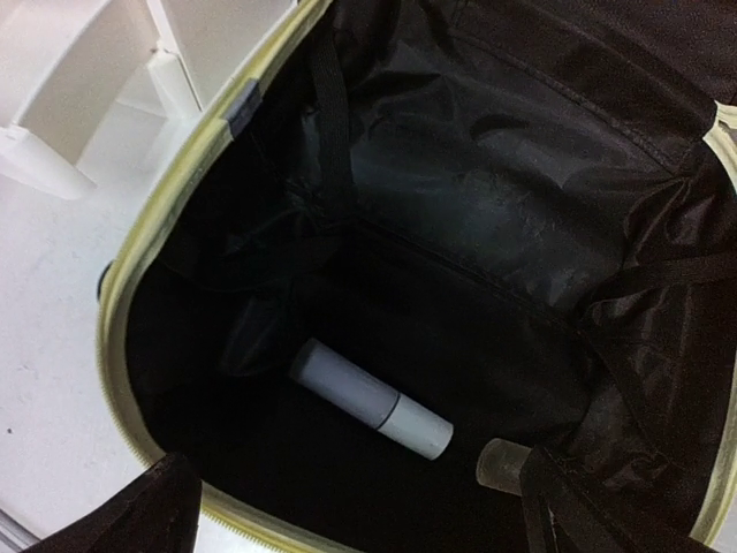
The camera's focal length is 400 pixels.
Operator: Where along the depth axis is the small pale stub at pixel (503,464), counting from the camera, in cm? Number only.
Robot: 25.1
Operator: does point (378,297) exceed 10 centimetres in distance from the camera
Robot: Yes
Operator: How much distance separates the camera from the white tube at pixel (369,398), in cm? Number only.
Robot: 24.7
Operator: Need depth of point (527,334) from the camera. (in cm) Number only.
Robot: 28.1
